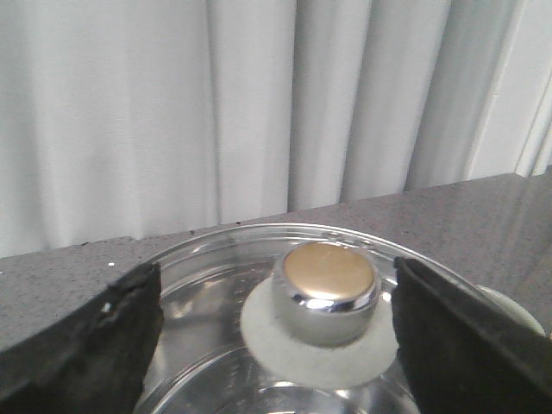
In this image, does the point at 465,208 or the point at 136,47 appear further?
the point at 465,208

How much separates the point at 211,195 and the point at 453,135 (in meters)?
0.421

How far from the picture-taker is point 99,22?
0.402 meters

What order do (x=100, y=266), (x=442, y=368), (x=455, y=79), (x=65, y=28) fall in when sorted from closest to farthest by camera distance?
(x=442, y=368)
(x=65, y=28)
(x=100, y=266)
(x=455, y=79)

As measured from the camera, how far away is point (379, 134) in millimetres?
638

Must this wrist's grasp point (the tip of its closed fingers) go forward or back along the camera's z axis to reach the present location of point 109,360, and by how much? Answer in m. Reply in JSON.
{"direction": "back", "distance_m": 0.033}

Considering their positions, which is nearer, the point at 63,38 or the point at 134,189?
the point at 63,38

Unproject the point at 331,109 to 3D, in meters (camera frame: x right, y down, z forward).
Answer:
(0.074, -0.109, 0.572)

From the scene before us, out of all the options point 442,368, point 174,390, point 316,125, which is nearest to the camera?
point 442,368

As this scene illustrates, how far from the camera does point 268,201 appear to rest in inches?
22.62

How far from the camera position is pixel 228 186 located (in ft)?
1.800

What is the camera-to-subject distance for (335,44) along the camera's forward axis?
1.755 feet

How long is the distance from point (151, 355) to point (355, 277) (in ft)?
0.314

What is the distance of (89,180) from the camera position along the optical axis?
0.480 metres

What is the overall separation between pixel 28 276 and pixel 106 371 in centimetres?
43.3

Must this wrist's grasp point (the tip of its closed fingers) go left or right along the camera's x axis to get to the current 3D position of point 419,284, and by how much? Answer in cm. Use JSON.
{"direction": "right", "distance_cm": 3.3}

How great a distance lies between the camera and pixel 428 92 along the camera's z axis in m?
0.660

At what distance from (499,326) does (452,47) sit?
2.110ft

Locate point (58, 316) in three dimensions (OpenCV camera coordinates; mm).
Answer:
(-204, 119, 401)

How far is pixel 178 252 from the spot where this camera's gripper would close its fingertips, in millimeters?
169

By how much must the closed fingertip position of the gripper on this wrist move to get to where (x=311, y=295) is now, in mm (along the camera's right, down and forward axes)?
(14, 8, 50)

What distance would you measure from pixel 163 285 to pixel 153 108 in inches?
9.76

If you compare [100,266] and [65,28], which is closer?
[65,28]

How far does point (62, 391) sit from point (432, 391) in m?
0.074

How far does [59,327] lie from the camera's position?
0.078 m

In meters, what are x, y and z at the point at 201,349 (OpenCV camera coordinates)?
(-0.049, 0.104, 0.278)

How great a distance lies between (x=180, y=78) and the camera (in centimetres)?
45.2
